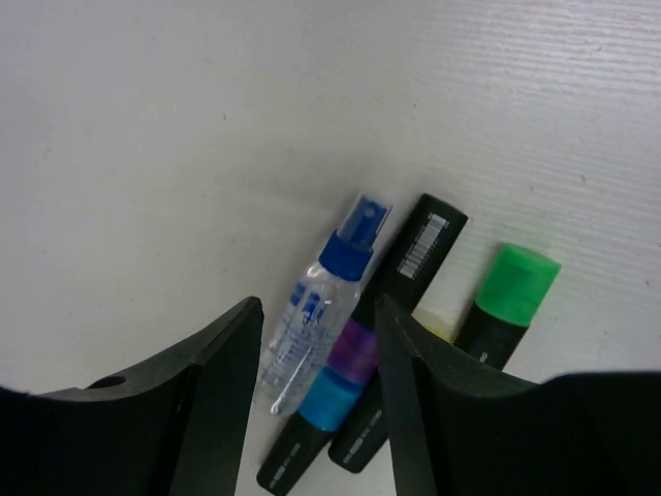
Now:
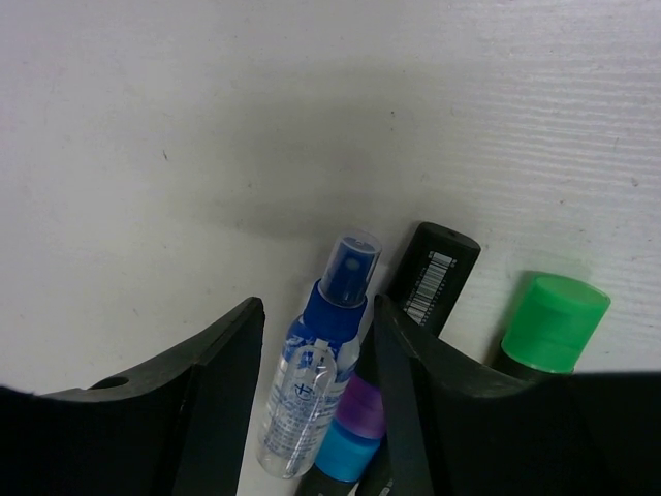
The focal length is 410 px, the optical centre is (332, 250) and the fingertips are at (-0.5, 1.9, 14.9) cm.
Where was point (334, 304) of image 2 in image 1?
[348, 244]
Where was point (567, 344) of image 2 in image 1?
[527, 302]
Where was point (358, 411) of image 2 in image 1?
[349, 355]
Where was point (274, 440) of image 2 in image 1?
[272, 372]
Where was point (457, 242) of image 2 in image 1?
[451, 208]
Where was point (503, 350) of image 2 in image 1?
[477, 304]
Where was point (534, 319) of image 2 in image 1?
[503, 281]
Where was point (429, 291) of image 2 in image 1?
[424, 247]
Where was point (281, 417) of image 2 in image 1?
[284, 348]
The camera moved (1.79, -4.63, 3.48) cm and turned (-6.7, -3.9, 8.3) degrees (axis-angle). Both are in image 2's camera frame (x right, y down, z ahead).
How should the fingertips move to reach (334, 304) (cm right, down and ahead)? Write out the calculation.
In image 1: (348, 244)
Lens distortion: small
Corrected for the turn = (348, 244) rotated by (6.7, 3.9, -8.3) degrees = (372, 191)
Shift in y = 191 - 304 = -113 px
Pixels from centre = 191 - 250 = -59 px
Depth = (focal length · move down - pixels from centre · move ahead) / shift = (410 · (-4.63) - (-59) · 3.48) / (-113) = (-1898.3 - (-205.32)) / (-113) = -1692.98 / (-113) = 15.0 cm
Right of the camera = (x - centre x) · depth / focal length = (334 - 332) · 15.0 / 410 = 0.1 cm
Down from the camera = (y - centre y) · depth / focal length = (304 - 250) · 15.0 / 410 = 2.0 cm
From the fingertips = (right, down, depth) - fingertips = (0.1, 2.0, 15.0) - (-0.5, 1.9, 14.9) = (0.6, 0.1, 0.1) cm
Is that point where the fingertips would close? yes
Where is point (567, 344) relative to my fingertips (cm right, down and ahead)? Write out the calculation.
In image 1: (527, 302)
Lens distortion: small
Corrected for the turn = (527, 302) rotated by (6.7, 3.9, -8.3) degrees = (564, 223)
Shift in y = 223 - 344 = -121 px
Pixels from centre = 223 - 250 = -27 px
Depth = (focal length · move down - pixels from centre · move ahead) / shift = (410 · (-4.63) - (-27) · 3.48) / (-121) = (-1898.3 - (-93.96)) / (-121) = -1804.34 / (-121) = 14.9 cm
Right of the camera = (x - centre x) · depth / focal length = (567 - 332) · 14.9 / 410 = 8.5 cm
Down from the camera = (y - centre y) · depth / focal length = (344 - 250) · 14.9 / 410 = 3.4 cm
From the fingertips = (right, down, depth) - fingertips = (8.5, 3.4, 14.9) - (-0.5, 1.9, 14.9) = (9.0, 1.5, 0.0) cm
Is that point where the fingertips would close? no
